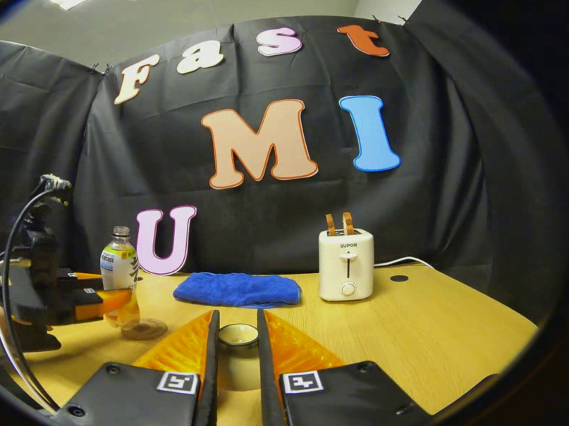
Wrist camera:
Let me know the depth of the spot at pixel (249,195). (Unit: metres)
about 0.752 metres
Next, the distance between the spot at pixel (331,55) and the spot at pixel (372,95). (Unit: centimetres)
about 27.4 centimetres
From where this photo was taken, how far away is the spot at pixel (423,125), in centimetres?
about 65.1 centimetres
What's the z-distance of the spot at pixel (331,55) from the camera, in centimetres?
about 71.7 centimetres
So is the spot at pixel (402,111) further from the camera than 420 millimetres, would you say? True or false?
true
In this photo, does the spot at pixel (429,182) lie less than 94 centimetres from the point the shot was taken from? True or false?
true
